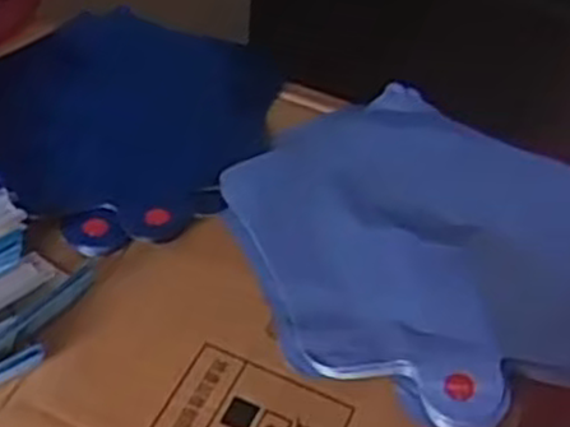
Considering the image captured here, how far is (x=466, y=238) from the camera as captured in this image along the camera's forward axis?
64.5 centimetres

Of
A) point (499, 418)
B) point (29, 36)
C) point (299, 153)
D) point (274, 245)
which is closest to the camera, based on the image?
point (499, 418)

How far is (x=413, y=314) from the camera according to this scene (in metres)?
0.585

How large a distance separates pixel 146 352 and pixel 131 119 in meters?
0.304

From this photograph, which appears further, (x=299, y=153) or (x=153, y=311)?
(x=299, y=153)

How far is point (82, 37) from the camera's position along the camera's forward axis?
2.587 ft

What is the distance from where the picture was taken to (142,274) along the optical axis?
1.943 ft

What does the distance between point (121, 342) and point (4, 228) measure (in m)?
0.104

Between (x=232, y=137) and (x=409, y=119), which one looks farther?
(x=232, y=137)

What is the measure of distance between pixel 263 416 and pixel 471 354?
124 mm

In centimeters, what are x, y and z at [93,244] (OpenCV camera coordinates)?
(-12.0, 1.9, 60.1)

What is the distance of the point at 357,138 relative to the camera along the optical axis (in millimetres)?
706

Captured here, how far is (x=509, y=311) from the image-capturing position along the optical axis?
598 millimetres

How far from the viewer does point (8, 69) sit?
79.2 cm

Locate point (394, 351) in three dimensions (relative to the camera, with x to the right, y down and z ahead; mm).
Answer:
(62, 78, 558)

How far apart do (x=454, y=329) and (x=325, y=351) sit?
79 millimetres

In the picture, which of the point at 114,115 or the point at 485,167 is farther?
the point at 114,115

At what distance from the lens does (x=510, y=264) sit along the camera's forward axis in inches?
24.88

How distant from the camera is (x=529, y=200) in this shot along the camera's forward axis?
0.682 meters

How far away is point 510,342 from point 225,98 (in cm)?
34.3

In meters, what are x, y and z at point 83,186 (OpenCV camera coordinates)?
(-0.171, -0.023, 0.811)

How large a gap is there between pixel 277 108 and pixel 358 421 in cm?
28.4

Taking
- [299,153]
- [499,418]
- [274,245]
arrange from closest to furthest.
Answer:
1. [499,418]
2. [274,245]
3. [299,153]
